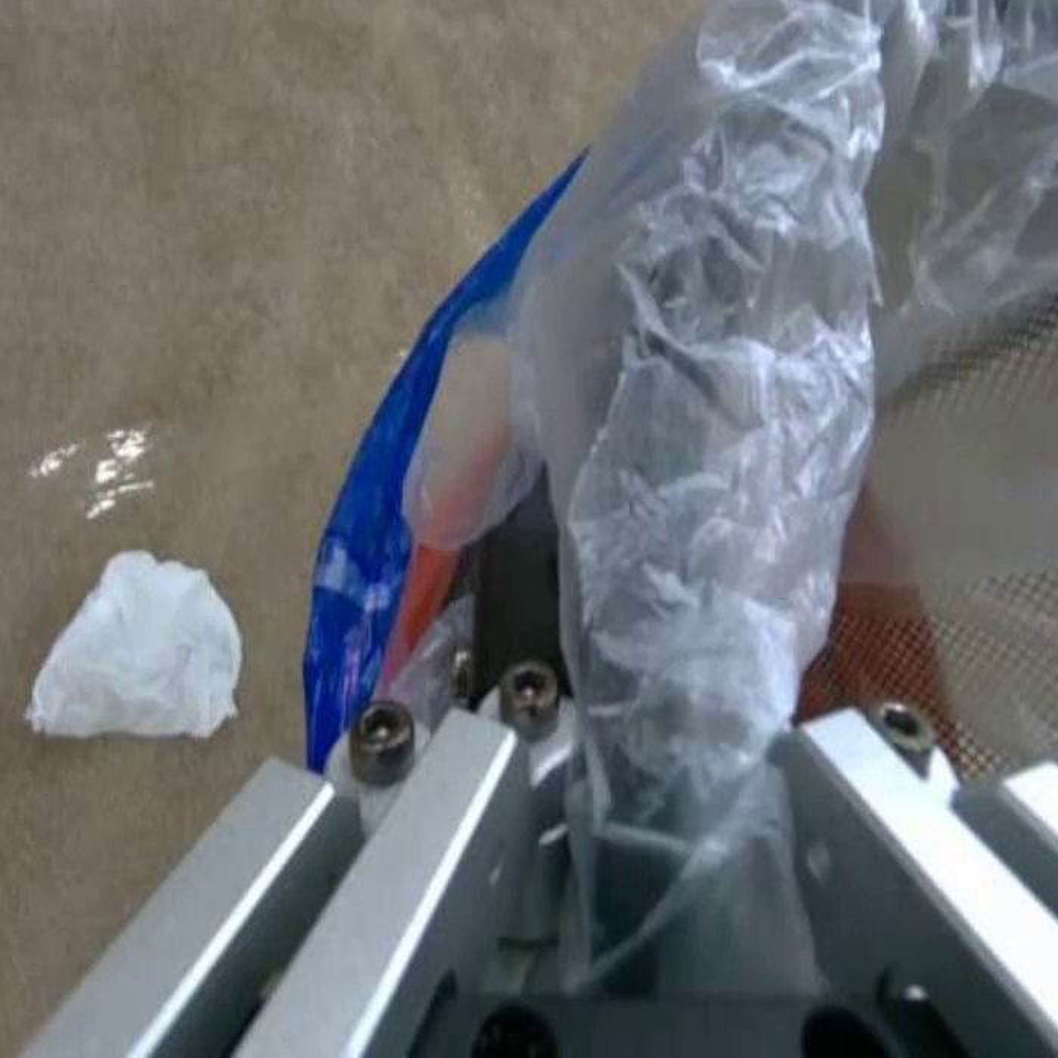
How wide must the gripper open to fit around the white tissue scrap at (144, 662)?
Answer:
about 0.103 meters
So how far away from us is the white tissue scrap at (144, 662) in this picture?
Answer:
about 0.432 meters
